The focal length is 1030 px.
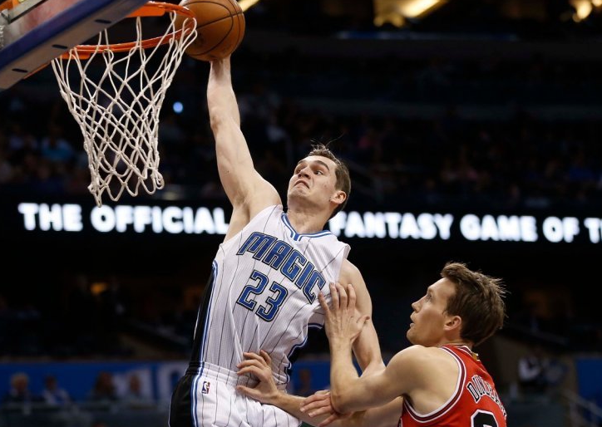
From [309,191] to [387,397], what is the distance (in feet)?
3.68

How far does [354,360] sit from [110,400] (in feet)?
10.8

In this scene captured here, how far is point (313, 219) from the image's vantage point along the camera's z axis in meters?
5.02

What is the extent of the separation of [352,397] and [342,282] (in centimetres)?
61

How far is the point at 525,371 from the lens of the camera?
15975 mm

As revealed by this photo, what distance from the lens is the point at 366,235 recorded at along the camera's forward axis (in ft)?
53.2

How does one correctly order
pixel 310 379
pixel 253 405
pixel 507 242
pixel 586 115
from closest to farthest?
pixel 253 405 < pixel 310 379 < pixel 507 242 < pixel 586 115

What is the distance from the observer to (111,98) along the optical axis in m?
5.02

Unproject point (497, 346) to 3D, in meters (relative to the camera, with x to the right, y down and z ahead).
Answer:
(3.47, 2.34, 18.13)

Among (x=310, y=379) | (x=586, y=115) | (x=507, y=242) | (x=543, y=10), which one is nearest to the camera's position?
(x=310, y=379)

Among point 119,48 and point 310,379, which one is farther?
point 310,379

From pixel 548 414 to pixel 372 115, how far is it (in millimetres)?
8302

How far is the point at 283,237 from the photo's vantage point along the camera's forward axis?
15.9ft

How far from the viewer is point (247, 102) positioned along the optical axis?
18.1m

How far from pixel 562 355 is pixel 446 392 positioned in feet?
42.8

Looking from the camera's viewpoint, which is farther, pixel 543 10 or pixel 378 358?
pixel 543 10

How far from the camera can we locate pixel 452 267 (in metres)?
4.66

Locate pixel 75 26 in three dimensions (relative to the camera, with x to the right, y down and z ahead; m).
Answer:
(-0.91, -0.75, 4.10)

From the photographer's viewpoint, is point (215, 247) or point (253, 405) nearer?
point (253, 405)

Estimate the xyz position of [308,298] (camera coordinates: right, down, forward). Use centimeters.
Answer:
(3, 40, 475)

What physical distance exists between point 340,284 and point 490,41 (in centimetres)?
1951

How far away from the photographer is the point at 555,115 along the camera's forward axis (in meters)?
21.1

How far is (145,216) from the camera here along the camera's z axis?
596 inches
